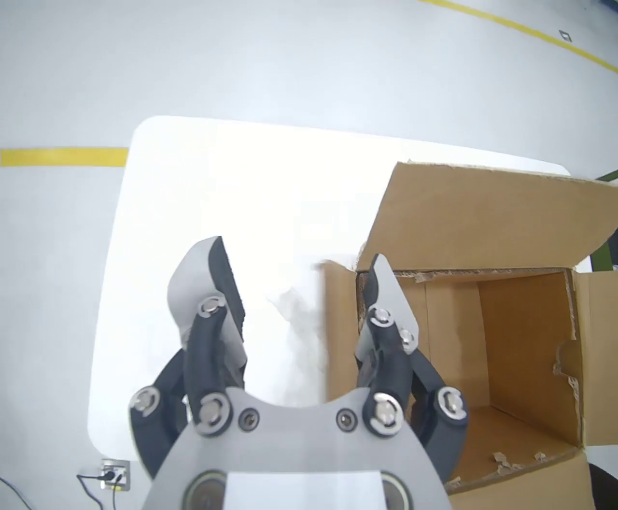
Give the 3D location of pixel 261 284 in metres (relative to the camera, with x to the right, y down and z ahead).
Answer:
(-0.066, 0.045, 0.392)

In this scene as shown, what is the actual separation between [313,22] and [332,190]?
5.061 feet

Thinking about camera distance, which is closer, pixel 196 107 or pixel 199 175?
pixel 199 175

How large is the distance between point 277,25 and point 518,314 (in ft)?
5.802

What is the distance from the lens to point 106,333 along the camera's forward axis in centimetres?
35.2

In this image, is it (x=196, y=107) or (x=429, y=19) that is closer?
(x=196, y=107)

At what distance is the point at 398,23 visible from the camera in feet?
4.543

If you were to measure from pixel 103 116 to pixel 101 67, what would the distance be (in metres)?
0.320

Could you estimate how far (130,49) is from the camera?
112.4 centimetres

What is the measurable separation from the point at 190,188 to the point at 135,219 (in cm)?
10.8

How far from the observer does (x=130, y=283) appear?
0.369 meters

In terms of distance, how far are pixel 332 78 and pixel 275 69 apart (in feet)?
1.025

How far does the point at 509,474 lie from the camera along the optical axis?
0.715ft

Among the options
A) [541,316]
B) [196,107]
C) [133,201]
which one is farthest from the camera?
[196,107]

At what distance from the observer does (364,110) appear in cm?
122.6

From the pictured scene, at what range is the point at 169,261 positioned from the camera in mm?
382

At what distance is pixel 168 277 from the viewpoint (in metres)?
0.377

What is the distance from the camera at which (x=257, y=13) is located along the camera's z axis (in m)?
1.261

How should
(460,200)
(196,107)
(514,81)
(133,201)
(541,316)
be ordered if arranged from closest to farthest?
(460,200) < (541,316) < (133,201) < (196,107) < (514,81)

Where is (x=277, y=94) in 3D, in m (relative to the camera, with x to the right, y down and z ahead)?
(-0.121, -0.848, 1.177)

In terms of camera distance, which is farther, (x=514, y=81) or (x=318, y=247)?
(x=514, y=81)

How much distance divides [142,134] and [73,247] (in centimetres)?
85.6

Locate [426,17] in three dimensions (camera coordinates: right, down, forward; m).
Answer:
(0.860, -1.645, 1.432)
